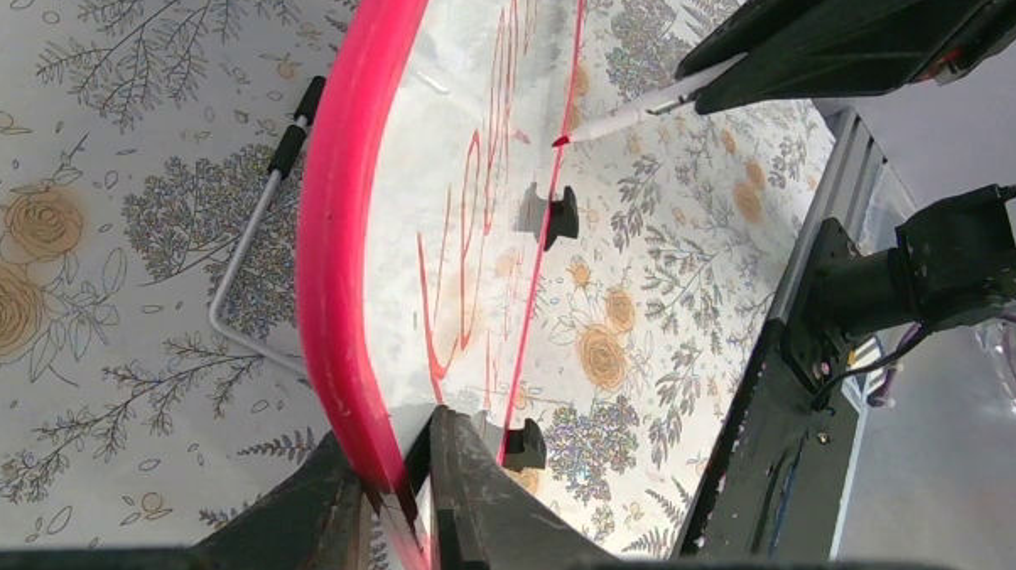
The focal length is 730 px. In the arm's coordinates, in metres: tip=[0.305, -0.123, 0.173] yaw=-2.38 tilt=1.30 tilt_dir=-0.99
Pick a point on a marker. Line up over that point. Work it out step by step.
Marker: at (660, 102)
Going straight down, the gripper lands at: (179, 517)
Offset right in the picture ≈ 0.126 m
Offset up in the picture ≈ 0.152 m
Picture right, in the arm's axes = (cos(yaw), sin(yaw)) = (cos(-2.38), sin(-2.38)) = (-0.724, -0.690)
Picture up, in the arm's axes = (-sin(yaw), cos(yaw)) = (0.690, -0.724)
Move = offset right * picture right + offset up * picture up = 0.126 * (-0.724, -0.690) + 0.152 * (0.690, -0.724) = (0.014, -0.197) m
Goal = tip + move = (0.305, -0.123) + (0.014, -0.197) = (0.319, -0.320) m
Distance to move = sqrt(0.014^2 + (-0.197)^2) = 0.197 m
Already lined up (within 0.02 m)? 0.197 >= 0.02, so no
